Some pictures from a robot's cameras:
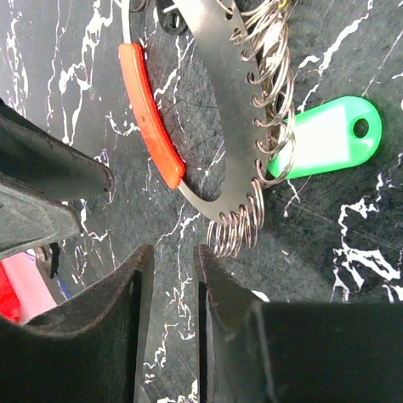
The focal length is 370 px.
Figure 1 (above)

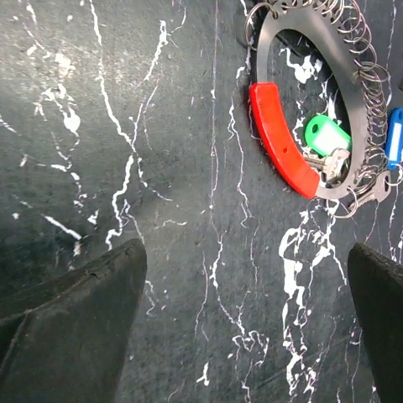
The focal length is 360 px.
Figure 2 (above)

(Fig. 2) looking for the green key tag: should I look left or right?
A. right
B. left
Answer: A. right
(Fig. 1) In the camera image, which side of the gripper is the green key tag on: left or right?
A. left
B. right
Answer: B. right
